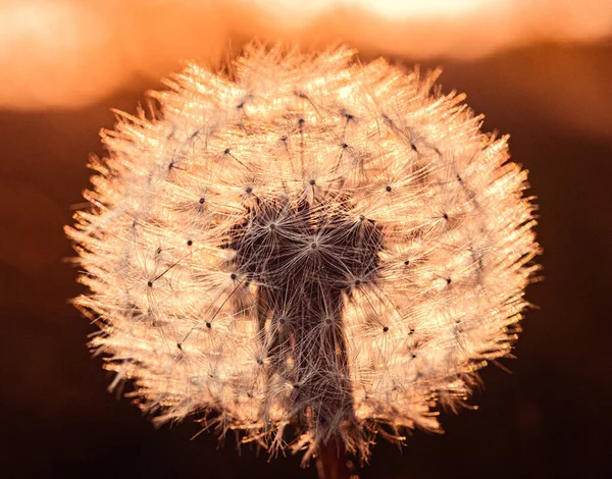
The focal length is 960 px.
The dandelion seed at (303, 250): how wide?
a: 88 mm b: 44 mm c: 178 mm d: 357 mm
b
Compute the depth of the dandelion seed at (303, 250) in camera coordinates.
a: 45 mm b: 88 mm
b
